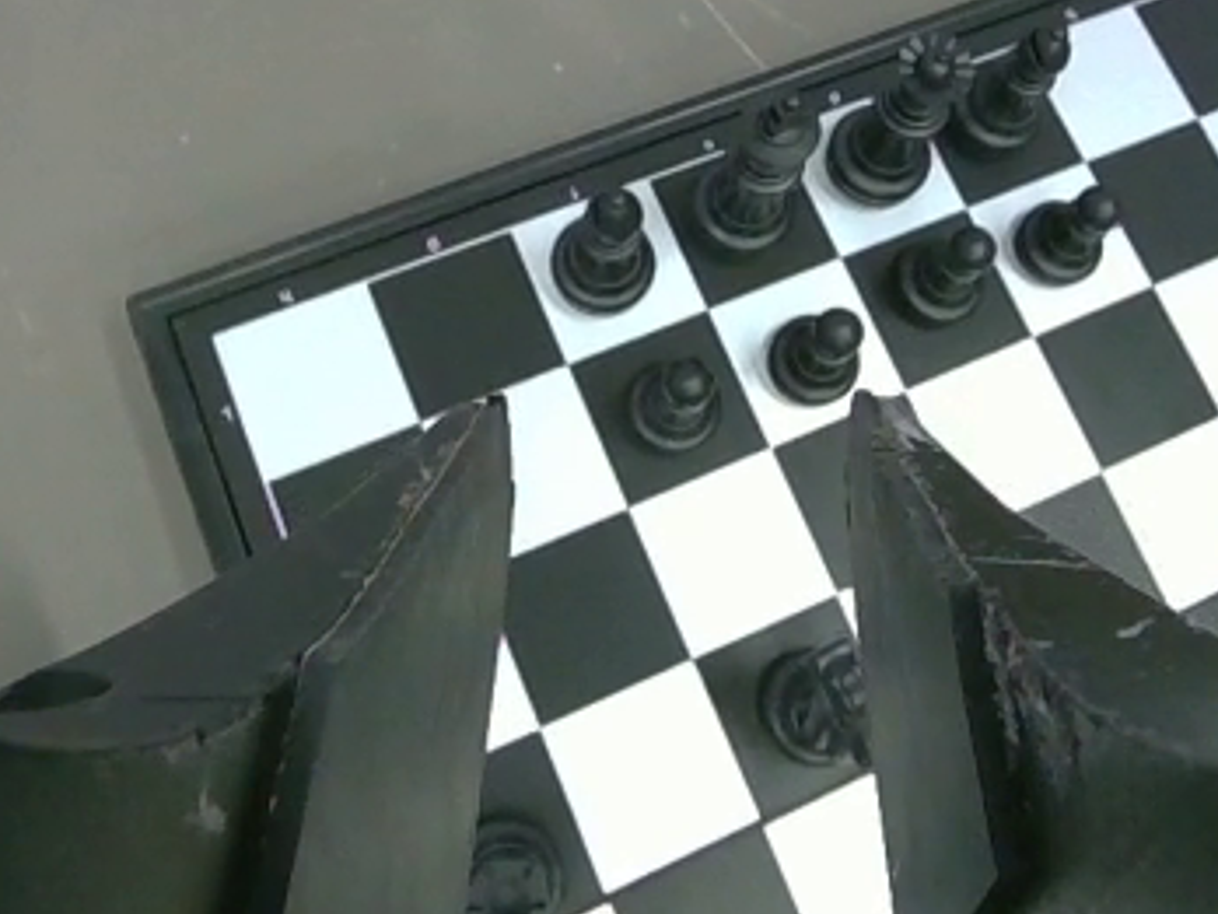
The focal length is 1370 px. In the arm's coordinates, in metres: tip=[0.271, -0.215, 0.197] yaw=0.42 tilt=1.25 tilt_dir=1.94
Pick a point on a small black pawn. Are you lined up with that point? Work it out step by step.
Small black pawn: pixel (1062, 236)
Spot straight below the gripper: (577, 614)
Error right in the image ~ 0.112 m
Error up in the image ~ 0.087 m
Image right, in the arm's axes = (cos(yaw), sin(yaw)) = (cos(0.42), sin(0.42)) = (0.913, 0.408)
Image up, in the arm's axes = (-sin(yaw), cos(yaw)) = (-0.408, 0.913)
Move = error right * image right + error up * image up = 0.112 * (0.913, 0.408) + 0.087 * (-0.408, 0.913) = (0.067, 0.125) m
New position = tip + move = (0.271, -0.215) + (0.067, 0.125) = (0.338, -0.090) m
Length of the move = sqrt(0.067**2 + 0.125**2) = 0.142 m
Lined up (within 0.02 m)? 0.142 >= 0.02, so no
